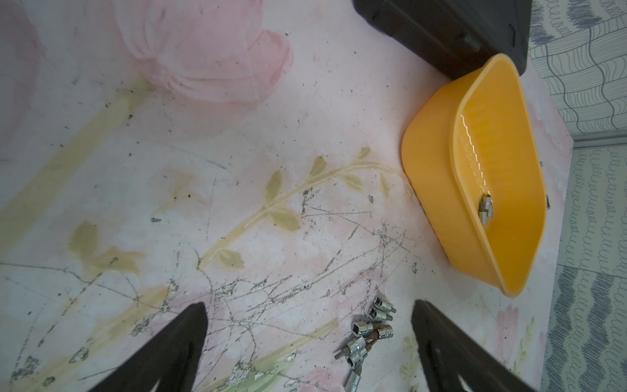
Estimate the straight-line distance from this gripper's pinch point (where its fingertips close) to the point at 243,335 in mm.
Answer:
101

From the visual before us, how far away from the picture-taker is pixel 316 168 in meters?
0.195

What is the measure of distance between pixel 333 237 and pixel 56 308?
0.597ft

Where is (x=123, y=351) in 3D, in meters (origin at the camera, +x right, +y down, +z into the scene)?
(-0.111, 0.090, 0.131)

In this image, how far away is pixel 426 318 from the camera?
8.6cm

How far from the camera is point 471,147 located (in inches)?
12.53

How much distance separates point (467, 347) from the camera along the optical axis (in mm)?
68

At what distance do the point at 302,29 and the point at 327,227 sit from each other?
0.160m

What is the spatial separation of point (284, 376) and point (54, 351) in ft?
0.487

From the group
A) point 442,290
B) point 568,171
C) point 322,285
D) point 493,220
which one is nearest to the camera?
point 322,285

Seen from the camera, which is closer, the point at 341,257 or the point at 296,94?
the point at 296,94

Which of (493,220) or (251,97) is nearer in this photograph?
(251,97)

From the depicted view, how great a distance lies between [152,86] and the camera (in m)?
0.135

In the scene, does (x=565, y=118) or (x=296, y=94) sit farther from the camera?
(x=565, y=118)

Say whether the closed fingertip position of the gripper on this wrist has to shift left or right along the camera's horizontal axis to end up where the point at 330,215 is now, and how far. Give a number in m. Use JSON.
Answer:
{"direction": "right", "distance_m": 0.019}

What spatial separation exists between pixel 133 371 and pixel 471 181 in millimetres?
398

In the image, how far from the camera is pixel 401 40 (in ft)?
0.767

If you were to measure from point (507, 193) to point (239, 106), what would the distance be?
1.292 feet

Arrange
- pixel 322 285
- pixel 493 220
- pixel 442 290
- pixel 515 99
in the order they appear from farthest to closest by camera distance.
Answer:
1. pixel 493 220
2. pixel 442 290
3. pixel 515 99
4. pixel 322 285

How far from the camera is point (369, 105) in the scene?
22.4 cm

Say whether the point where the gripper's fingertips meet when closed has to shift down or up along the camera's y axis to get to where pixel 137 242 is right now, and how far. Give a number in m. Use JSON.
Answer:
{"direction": "up", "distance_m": 0.021}

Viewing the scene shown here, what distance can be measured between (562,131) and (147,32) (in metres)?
0.851

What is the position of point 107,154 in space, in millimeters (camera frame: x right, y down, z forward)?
(-115, -20, 125)

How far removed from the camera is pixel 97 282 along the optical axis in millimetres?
125

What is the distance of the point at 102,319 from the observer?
12.6 centimetres

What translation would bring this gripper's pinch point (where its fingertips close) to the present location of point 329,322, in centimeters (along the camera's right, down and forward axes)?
(1.9, 6.5, 11.2)

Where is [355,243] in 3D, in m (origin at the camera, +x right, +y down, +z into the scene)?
(0.046, 0.049, 0.220)
